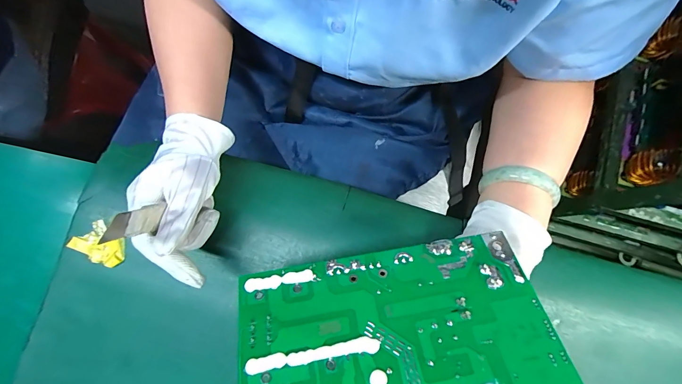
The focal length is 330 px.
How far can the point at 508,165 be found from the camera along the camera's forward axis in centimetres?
31.2

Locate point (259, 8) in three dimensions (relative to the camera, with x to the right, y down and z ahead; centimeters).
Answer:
(-7.8, -17.4, 31.7)

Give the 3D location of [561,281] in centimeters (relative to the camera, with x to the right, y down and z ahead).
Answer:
(21.8, 8.9, 32.9)

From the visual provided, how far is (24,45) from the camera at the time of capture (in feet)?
1.908

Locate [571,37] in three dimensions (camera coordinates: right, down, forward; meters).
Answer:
(0.186, -0.125, 0.269)

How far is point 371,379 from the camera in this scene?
19.7cm

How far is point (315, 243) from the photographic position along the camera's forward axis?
327 mm

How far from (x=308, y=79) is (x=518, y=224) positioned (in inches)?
11.34

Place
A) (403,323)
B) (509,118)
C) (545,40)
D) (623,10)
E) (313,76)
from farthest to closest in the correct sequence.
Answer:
(313,76) > (509,118) > (545,40) > (623,10) > (403,323)

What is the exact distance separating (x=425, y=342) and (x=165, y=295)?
0.254 metres

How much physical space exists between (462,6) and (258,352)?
0.924ft

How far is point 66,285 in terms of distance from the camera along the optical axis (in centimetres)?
31.6

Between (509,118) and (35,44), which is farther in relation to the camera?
(35,44)

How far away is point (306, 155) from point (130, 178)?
19.5cm

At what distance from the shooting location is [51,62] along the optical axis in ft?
2.024

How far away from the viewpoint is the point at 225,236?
33.1 centimetres

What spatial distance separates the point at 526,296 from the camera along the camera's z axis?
225 mm

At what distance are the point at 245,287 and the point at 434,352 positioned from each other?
0.431 ft

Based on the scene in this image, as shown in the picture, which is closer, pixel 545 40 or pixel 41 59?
pixel 545 40

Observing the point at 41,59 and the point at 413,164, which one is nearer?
the point at 413,164

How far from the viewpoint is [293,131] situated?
0.439 meters

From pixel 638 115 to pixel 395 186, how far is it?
1.256 feet

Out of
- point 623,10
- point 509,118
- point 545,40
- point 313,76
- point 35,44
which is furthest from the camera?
point 35,44
